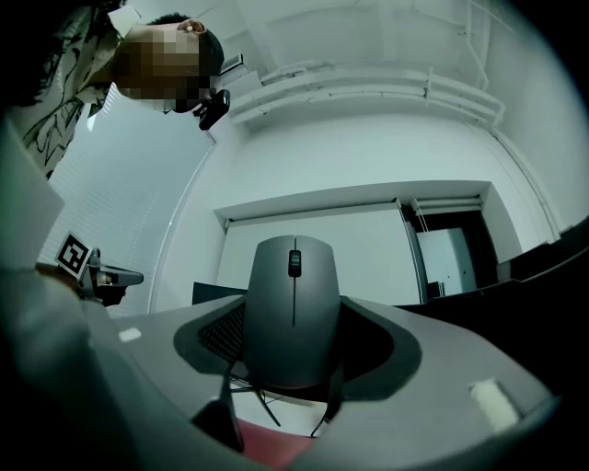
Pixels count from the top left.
measured depth of pixel (274,119): 1492 mm
closer: pixel (335,124) or pixel (403,196): Pixel (403,196)
depth of pixel (373,176): 721 mm
